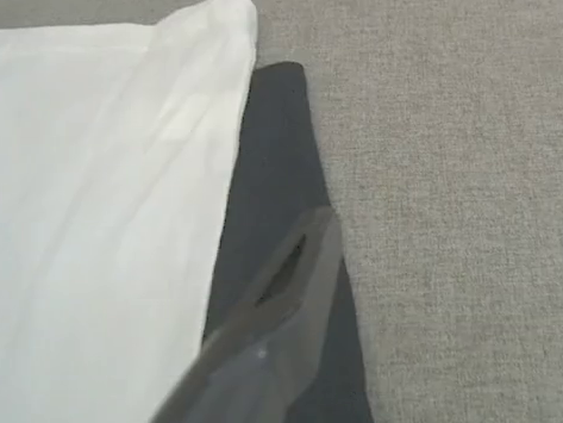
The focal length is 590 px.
What distance separates pixel x=474, y=84 from the camera?
Answer: approximately 22.5 centimetres
Depth estimate for pixel x=257, y=129, please.
Answer: approximately 23.7 centimetres
Need depth of pixel x=227, y=181 from the camera.
Answer: approximately 22.8 centimetres
how far is pixel x=474, y=84 from pixel x=131, y=284 in real life
Answer: approximately 14.8 centimetres
Estimate depth: pixel x=127, y=381.
Answer: approximately 20.8 centimetres
What distance is there between pixel x=257, y=129 and pixel x=386, y=180?
Answer: approximately 5.6 centimetres
